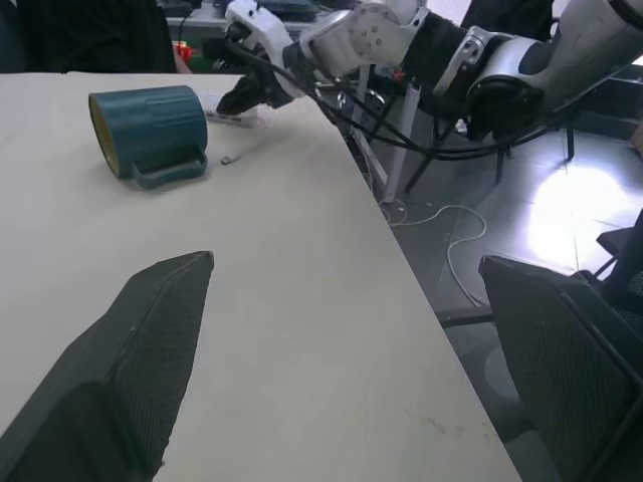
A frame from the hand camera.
Q: Estimate depth: point (155,404). Measure in cm. No need to be exact.
A: 7
Q: Using depth, how far is point (167,325) from point (493,127)? Measure in cm. No need to be exact.
A: 39
Q: Could you estimate how far point (127,128) is from the camera? Measure in cm. No need to be exact.
A: 38
Q: Does point (151,321) fall at a range of less than 10 cm from the camera?
A: Yes.
Q: Depth estimate for point (493,127), please. Measure in cm. No need to be exact.
A: 38
